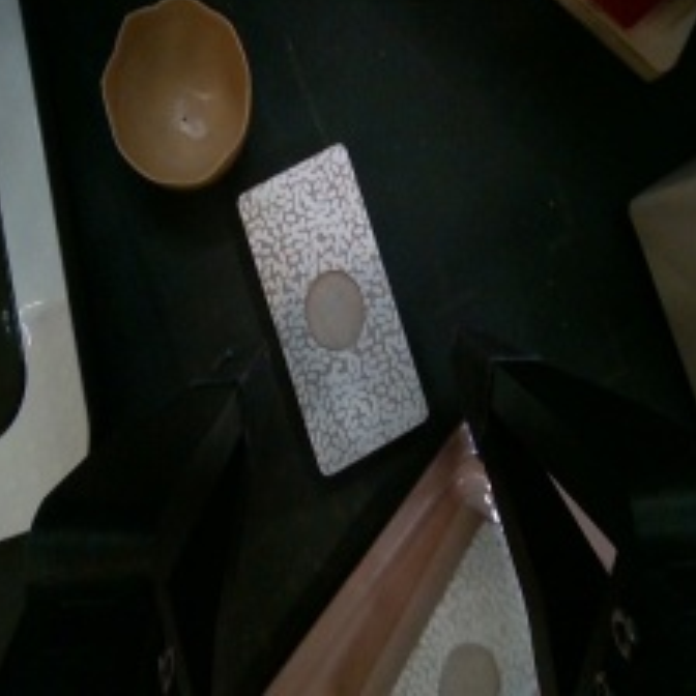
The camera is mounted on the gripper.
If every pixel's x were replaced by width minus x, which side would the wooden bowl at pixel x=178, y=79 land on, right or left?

right

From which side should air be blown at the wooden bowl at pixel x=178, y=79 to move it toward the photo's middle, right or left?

left

